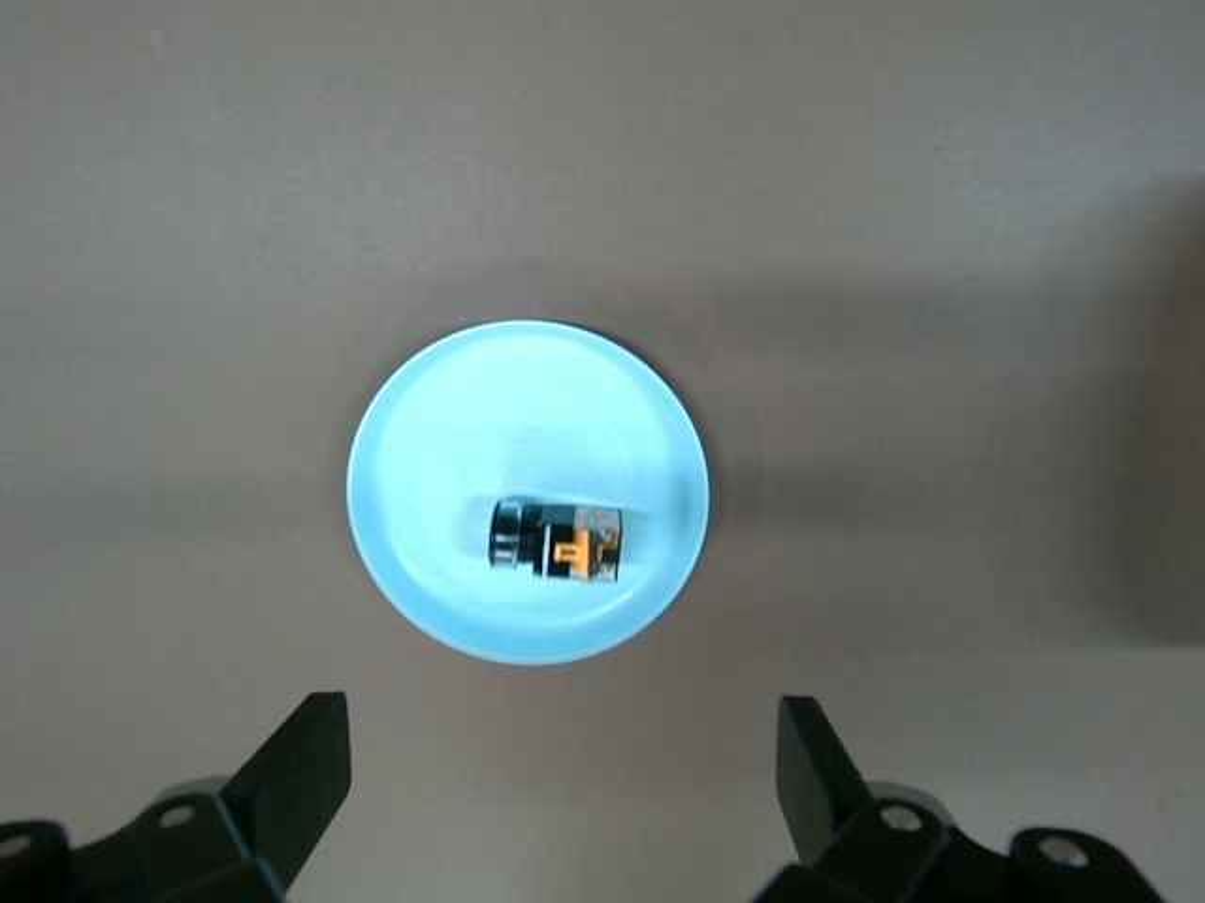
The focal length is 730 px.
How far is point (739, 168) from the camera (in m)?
0.350
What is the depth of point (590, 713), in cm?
43.0
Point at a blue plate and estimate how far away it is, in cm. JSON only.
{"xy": [541, 412], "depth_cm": 37.7}
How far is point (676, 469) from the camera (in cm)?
38.1
